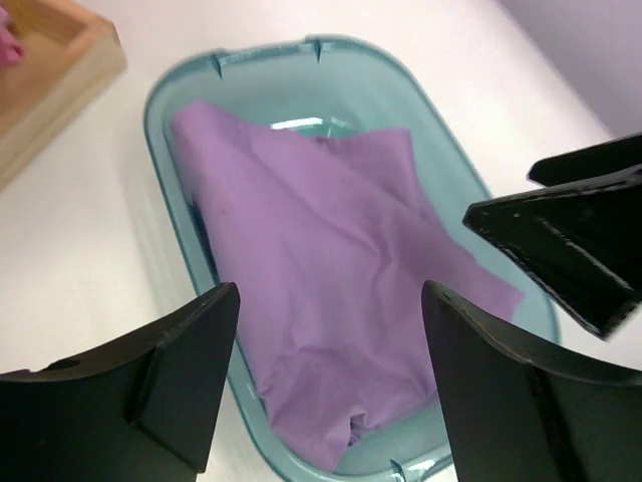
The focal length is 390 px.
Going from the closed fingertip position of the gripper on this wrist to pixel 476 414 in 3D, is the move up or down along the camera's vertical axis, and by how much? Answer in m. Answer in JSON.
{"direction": "down", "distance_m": 0.022}

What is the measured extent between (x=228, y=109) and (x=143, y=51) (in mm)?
154

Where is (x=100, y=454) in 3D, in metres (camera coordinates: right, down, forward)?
(-0.038, 0.036, 0.066)

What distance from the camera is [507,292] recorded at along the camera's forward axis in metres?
0.301

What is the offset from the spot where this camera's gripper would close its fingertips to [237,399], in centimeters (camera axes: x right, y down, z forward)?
(-5.3, 7.2, 7.8)

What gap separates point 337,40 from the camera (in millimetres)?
381

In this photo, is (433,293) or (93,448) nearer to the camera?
(93,448)

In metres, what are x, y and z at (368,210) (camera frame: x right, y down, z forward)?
(0.034, -0.025, 0.316)

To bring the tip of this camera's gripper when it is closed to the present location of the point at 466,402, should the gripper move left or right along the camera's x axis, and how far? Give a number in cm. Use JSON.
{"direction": "right", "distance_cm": 3.5}

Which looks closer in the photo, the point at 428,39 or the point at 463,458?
the point at 463,458

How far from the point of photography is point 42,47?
39.5cm

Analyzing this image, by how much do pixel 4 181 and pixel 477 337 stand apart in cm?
40.2

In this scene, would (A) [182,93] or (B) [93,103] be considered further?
(B) [93,103]

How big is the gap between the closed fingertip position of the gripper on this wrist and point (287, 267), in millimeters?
120

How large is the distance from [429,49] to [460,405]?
1.780 ft

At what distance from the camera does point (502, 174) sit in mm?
471

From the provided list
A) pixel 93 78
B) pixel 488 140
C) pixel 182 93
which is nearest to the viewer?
pixel 182 93

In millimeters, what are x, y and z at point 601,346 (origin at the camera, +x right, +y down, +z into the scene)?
(285, 109, 401)

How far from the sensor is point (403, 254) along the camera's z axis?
12.14 inches

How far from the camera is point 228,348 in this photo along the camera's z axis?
0.137m

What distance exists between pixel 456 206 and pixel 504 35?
37.1cm

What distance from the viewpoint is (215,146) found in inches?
11.08

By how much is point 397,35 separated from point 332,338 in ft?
1.457

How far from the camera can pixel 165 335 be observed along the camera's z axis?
0.093 metres

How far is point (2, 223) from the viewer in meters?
0.327

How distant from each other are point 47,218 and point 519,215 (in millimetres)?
366

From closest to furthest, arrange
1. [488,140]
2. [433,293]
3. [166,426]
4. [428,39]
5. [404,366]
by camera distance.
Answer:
[166,426], [433,293], [404,366], [488,140], [428,39]
